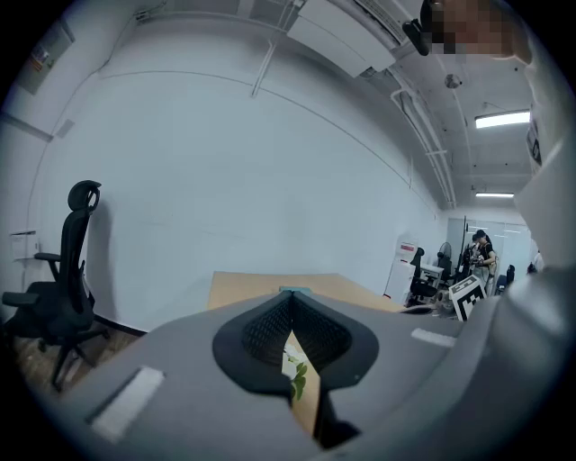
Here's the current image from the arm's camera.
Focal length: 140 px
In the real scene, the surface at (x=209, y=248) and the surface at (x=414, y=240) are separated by 235 centimeters, point to point.
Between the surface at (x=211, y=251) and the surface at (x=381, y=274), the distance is 193 centimeters.
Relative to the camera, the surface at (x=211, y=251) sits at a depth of 77 centimeters.
